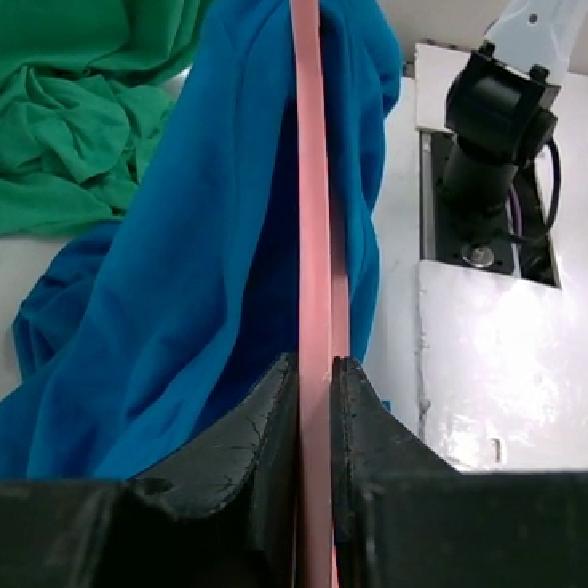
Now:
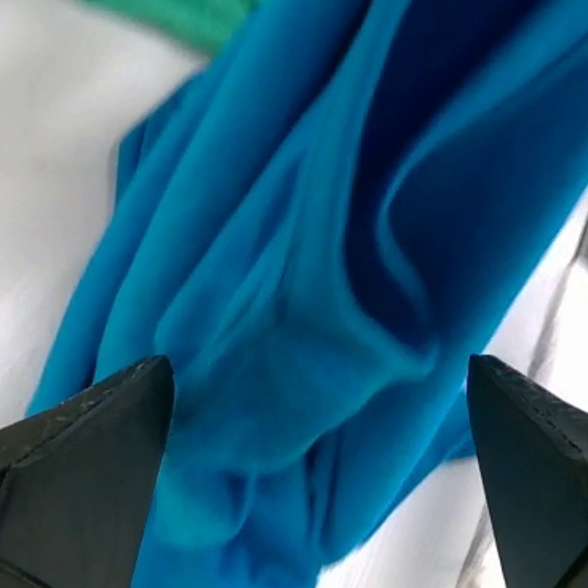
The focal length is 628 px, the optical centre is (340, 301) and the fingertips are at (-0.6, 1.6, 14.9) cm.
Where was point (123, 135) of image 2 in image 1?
[13, 318]
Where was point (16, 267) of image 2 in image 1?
out of view
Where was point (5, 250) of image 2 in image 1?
out of view
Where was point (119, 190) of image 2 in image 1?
[21, 359]
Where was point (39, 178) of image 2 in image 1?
out of view
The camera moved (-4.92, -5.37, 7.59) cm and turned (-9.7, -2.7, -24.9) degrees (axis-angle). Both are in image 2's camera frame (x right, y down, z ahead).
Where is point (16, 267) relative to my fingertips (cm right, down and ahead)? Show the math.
Same point in image 1: out of view, so can't triangulate
Estimated depth ≈ 30.8 cm
Right of the camera = (x - centre x) * depth / focal length = (16 - 340) * 30.8 / 628 = -15.9 cm
Down from the camera = (y - centre y) * depth / focal length = (267 - 301) * 30.8 / 628 = -1.7 cm
From the fingertips = (right, down, depth) - fingertips = (-15.9, -1.7, 30.8) - (-0.6, 1.6, 14.9) = (-15.3, -3.3, 15.9) cm
Between the fingers? no
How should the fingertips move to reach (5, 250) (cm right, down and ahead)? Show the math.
Same point in image 1: out of view, so can't triangulate
Estimated depth ≈ 30.9 cm
Right of the camera = (x - centre x) * depth / focal length = (5 - 340) * 30.9 / 628 = -16.5 cm
Down from the camera = (y - centre y) * depth / focal length = (250 - 301) * 30.9 / 628 = -2.5 cm
From the fingertips = (right, down, depth) - fingertips = (-16.5, -2.5, 30.9) - (-0.6, 1.6, 14.9) = (-15.9, -4.1, 16.0) cm
Between the fingers? no
